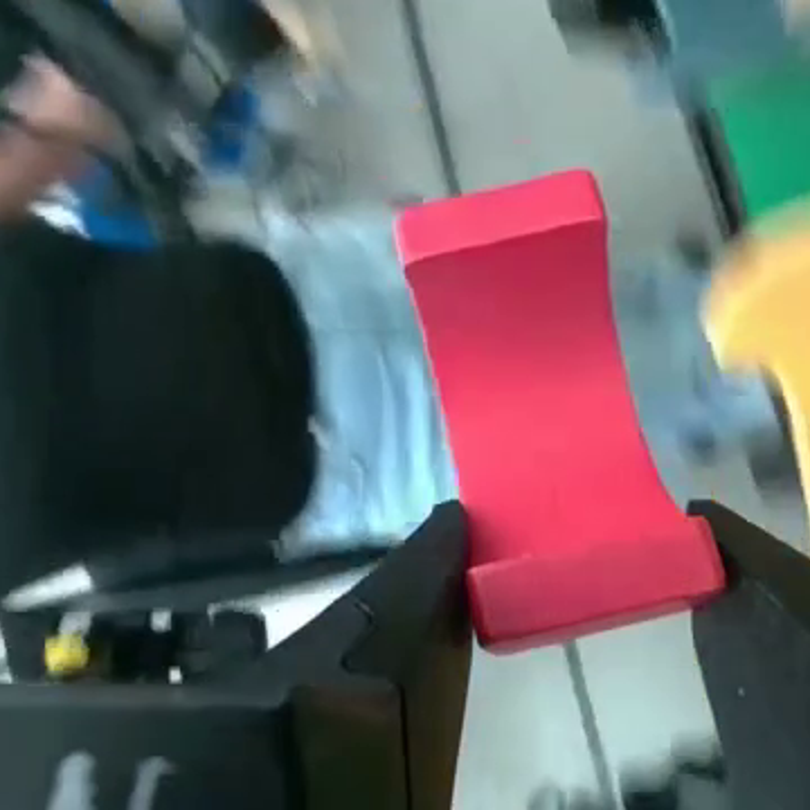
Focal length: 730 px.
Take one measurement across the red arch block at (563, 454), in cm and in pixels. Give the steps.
True size: about 6.3 cm
Edges: (497, 189), (606, 626)
Apparent size = sqrt((606 - 497)^2 + (626 - 189)^2) = 450 px
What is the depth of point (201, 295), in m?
0.506
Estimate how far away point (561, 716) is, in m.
1.792
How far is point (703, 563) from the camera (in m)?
0.085
